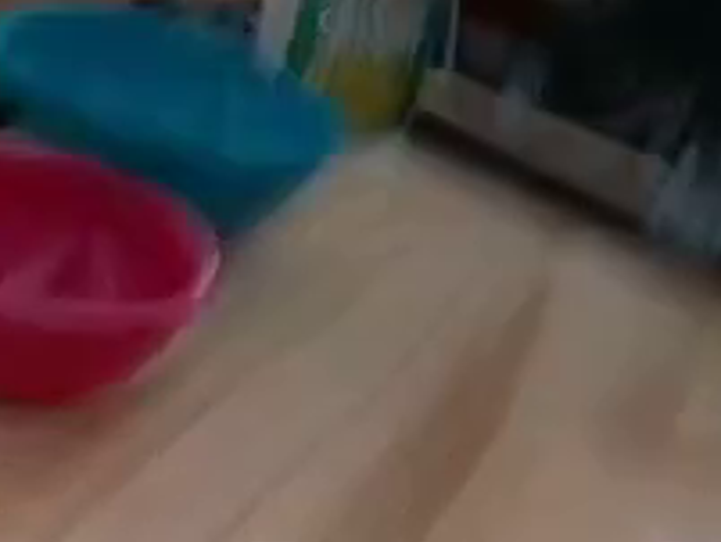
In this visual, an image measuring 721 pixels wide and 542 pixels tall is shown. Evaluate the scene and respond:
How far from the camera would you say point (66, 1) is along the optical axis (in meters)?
0.744

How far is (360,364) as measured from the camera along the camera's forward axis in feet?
1.581

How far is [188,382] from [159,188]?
83 mm

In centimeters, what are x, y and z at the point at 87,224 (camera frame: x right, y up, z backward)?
(-9.7, 1.6, -42.3)

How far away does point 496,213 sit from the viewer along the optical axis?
71.3cm

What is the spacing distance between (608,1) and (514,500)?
26.8 centimetres

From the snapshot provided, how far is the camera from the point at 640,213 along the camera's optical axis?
2.491 ft

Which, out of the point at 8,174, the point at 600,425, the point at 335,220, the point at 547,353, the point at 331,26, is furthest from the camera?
the point at 331,26

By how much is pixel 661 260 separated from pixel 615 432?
26.6cm

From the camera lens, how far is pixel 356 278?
1.829ft

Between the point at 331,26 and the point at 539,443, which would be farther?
the point at 331,26

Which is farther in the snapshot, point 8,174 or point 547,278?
point 547,278

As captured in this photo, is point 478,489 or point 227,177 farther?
point 227,177

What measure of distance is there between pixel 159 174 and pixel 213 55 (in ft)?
0.447

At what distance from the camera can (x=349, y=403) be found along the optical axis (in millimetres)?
448

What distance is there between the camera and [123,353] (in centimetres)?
35.8

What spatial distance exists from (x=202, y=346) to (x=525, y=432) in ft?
0.443

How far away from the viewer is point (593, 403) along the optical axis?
51.7 cm

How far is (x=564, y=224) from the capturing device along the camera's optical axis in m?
0.737

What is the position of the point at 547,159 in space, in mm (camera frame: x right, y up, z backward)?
(127, 74, -797)

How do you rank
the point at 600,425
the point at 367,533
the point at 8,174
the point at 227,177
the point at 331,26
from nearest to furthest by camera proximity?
the point at 367,533 → the point at 8,174 → the point at 227,177 → the point at 600,425 → the point at 331,26

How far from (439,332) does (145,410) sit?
0.574ft

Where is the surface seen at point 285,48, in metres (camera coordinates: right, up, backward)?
(-0.041, 0.122, -0.667)
